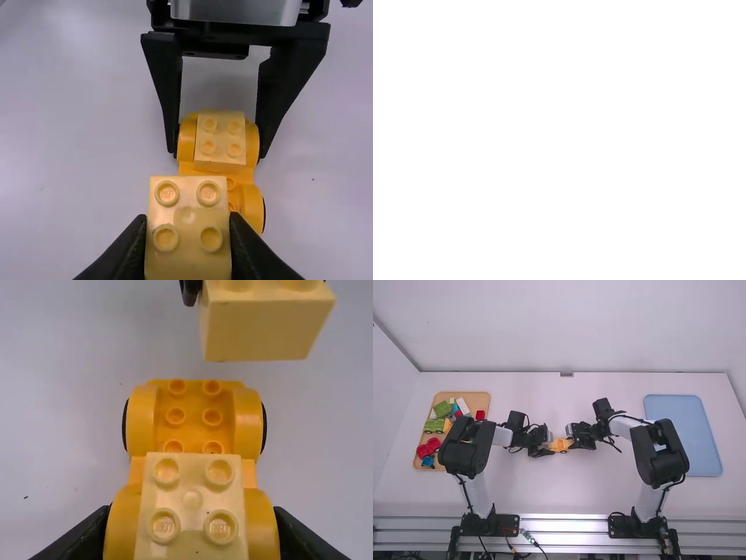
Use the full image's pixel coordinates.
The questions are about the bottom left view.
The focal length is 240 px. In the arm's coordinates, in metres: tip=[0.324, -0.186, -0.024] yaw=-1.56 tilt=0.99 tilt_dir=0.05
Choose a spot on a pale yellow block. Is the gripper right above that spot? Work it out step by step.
Pale yellow block: at (192, 494)
Where the gripper would land: (189, 520)
Error right in the image ≈ 0.003 m
Error up in the image ≈ 0.003 m
Image right, in the arm's axes = (cos(yaw), sin(yaw)) = (cos(-1.56), sin(-1.56)) = (0.011, -1.000)
Image up, in the arm's axes = (-sin(yaw), cos(yaw)) = (1.000, 0.011)
Move = error right * image right + error up * image up = 0.003 * (0.011, -1.000) + 0.003 * (1.000, 0.011) = (0.003, -0.003) m
New position = tip + move = (0.324, -0.186) + (0.003, -0.003) = (0.327, -0.189) m
Length of the move = sqrt(0.003^2 + (-0.003)^2) = 0.004 m
Lined up (within 0.02 m)? 0.004 < 0.02, so yes
